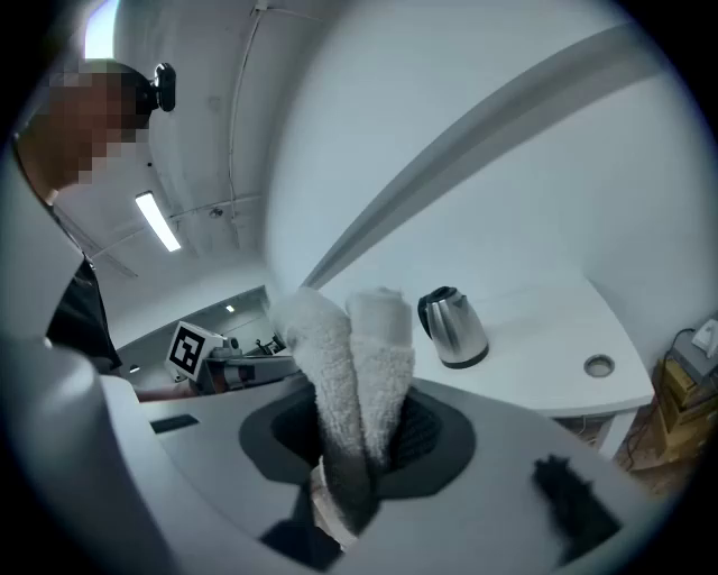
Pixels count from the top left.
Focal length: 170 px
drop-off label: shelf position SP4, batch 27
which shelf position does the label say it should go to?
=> shelf position SP4
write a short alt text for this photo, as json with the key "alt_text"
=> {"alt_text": "fisheye view from a gripper with two fuzzy white fingers, facing a white table against a pale wall, with a person at the left"}
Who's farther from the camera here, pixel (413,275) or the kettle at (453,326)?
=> pixel (413,275)
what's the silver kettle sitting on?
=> the silver kettle is on the white table.
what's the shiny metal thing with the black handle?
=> a kettle
